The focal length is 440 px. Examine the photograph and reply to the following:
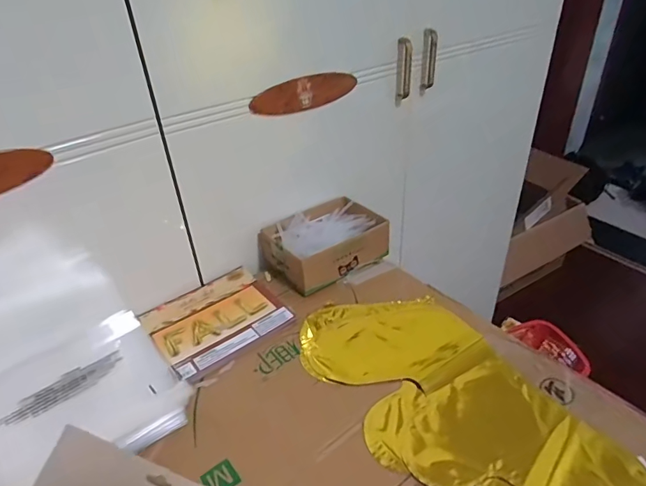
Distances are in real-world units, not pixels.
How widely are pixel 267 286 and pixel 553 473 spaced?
17.93 inches

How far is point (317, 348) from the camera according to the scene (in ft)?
2.005

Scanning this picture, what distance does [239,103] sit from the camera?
644mm

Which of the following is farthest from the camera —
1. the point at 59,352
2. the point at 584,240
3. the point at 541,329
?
the point at 584,240

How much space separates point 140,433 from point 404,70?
68.6 cm

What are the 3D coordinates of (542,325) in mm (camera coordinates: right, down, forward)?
(488, 182, 985)

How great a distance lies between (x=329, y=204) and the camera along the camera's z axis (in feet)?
2.672

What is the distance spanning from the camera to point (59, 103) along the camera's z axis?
668 millimetres

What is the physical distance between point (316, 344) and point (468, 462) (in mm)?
235

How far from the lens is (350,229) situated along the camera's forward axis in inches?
30.10

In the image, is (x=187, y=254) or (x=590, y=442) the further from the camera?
(x=187, y=254)

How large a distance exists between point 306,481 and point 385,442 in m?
0.096

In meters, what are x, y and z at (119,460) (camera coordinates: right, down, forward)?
(-0.177, 0.189, 0.386)

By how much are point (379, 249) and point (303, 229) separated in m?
0.135

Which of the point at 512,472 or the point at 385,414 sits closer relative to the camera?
the point at 512,472

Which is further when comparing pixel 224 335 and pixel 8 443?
pixel 224 335

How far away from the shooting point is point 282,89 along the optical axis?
2.191ft

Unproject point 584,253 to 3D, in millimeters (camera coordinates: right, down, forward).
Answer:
(1354, 55, 2298)

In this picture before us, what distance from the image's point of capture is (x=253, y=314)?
0.667m

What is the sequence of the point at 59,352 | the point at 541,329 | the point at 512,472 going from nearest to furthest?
the point at 512,472, the point at 59,352, the point at 541,329

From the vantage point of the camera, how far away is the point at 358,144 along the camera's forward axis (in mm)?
909

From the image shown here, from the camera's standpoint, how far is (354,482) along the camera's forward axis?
0.462m

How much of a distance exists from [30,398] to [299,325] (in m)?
0.351
